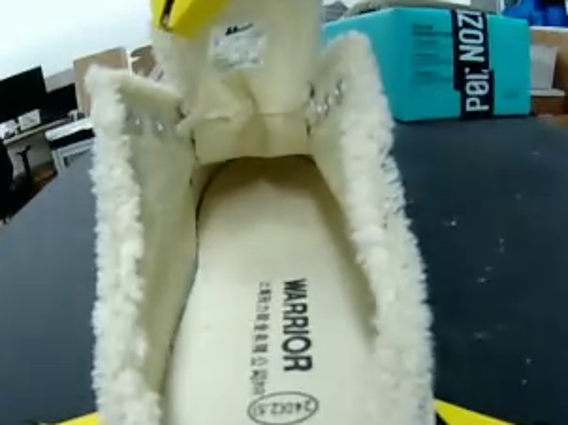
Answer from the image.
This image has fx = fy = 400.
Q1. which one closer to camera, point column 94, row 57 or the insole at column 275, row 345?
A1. The insole at column 275, row 345

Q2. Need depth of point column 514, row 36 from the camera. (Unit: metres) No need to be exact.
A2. ~0.44 m

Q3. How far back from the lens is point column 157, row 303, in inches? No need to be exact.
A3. ~4 in

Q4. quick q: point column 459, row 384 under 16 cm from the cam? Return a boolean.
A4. True

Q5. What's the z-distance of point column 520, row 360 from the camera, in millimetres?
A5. ~113 mm

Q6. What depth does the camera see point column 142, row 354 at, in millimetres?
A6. ~78 mm

